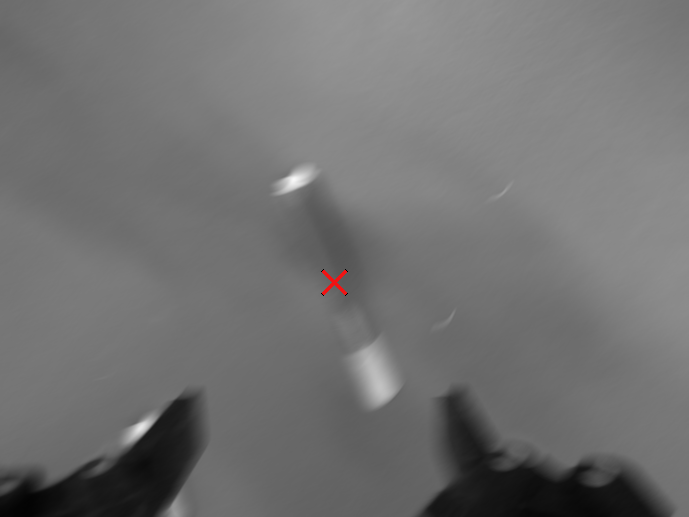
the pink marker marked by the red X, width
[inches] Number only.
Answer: 0.7
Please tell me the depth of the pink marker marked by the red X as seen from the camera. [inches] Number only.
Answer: 8.5
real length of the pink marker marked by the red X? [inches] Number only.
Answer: 5.6
